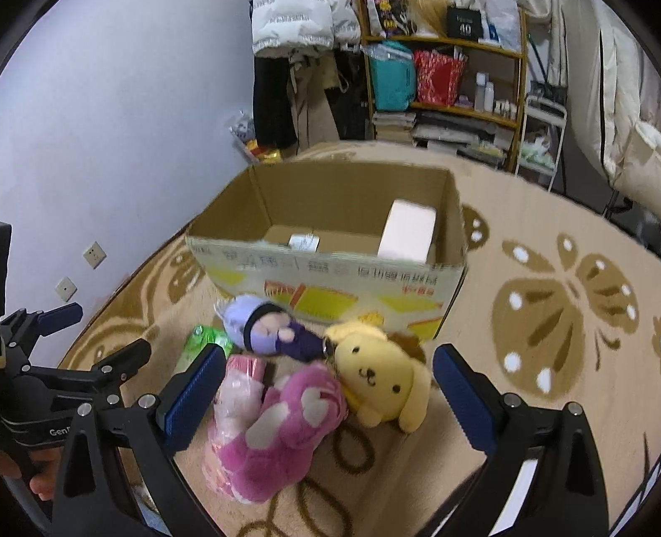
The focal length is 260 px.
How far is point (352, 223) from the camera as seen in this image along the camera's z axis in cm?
33.6

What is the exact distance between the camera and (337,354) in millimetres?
211

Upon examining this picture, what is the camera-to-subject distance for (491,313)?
245mm

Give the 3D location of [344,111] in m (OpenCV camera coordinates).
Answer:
(0.067, -0.769, 1.093)

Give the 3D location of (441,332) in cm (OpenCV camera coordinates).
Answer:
(11.3, 6.5, 24.0)

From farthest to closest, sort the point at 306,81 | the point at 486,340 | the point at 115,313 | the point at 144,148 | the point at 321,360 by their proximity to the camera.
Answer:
the point at 306,81, the point at 144,148, the point at 115,313, the point at 486,340, the point at 321,360

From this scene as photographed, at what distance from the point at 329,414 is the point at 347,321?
11.1 cm

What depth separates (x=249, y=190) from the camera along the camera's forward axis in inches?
12.30

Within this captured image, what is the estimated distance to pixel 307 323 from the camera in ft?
0.893

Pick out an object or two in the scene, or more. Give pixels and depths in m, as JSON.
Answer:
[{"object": "pink plastic-wrapped pack", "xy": [238, 389], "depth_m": 0.186}, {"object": "open cardboard box", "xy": [330, 283], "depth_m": 0.204}, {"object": "yellow dog plush", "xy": [382, 372], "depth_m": 0.187}, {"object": "pink paw glove", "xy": [288, 426], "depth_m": 0.141}, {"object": "lavender-hooded doll", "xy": [268, 327], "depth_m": 0.211}]

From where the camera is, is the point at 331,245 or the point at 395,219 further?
the point at 331,245

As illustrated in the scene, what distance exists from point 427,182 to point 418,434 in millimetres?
252

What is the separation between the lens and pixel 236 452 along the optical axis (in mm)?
142

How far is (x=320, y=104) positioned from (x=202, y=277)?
103.4 centimetres

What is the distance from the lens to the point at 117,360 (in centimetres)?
10.8

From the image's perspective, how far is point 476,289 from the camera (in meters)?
0.267

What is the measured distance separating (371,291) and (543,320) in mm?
223

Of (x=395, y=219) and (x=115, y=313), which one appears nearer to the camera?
(x=395, y=219)
